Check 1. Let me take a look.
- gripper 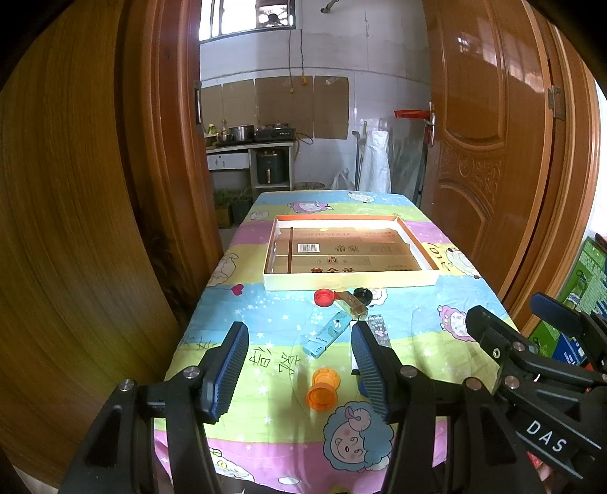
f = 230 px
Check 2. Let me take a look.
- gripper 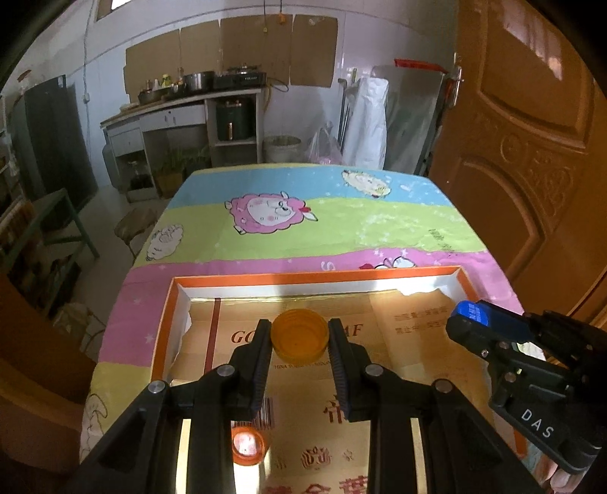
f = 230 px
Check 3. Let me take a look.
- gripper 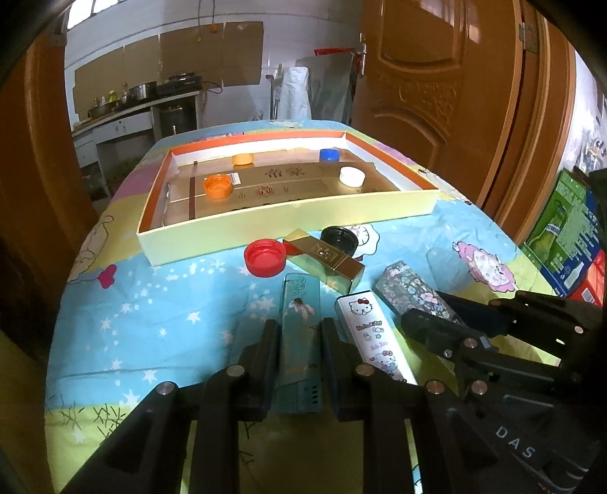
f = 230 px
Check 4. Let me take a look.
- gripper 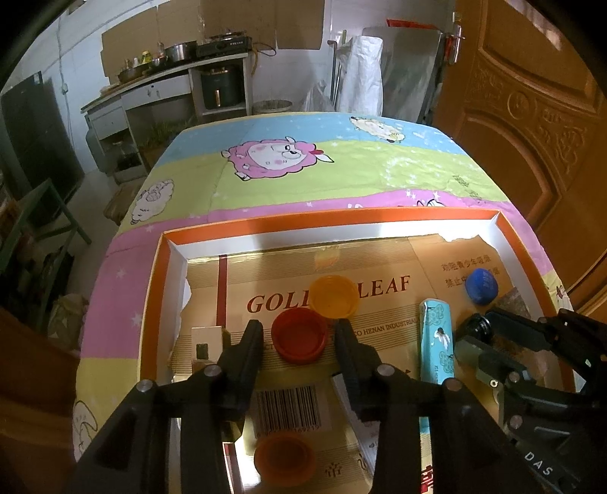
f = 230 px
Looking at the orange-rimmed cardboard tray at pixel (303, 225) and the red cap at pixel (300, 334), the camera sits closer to the red cap.
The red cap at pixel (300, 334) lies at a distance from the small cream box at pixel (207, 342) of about 4.9 centimetres.
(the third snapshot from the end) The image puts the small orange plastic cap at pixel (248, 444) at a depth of 12.0 centimetres.
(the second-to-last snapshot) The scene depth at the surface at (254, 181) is 24.7 centimetres.
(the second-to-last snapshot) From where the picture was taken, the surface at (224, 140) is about 30.3 centimetres away.
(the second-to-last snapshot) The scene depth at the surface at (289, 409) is 9.1 centimetres.
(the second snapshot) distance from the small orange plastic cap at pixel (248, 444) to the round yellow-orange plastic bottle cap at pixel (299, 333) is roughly 9.6 centimetres
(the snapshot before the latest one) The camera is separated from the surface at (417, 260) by 18.1 centimetres.
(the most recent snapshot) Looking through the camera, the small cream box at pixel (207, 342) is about 10.5 centimetres away.
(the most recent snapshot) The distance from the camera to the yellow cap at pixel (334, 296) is 13.5 centimetres.
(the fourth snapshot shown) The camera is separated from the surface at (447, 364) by 10.5 centimetres.
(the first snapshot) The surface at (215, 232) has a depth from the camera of 42.2 centimetres.
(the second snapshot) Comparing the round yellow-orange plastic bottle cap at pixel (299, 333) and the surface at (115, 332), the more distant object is the surface at (115, 332).
